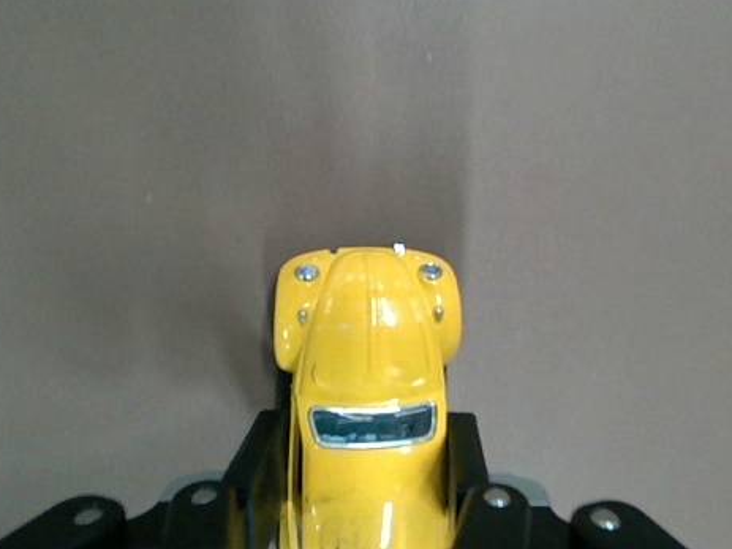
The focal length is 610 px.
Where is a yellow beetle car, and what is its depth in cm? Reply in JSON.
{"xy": [369, 317], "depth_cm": 14.3}
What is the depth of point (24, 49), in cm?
14.6
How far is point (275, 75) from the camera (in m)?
0.156
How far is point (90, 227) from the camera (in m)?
0.154
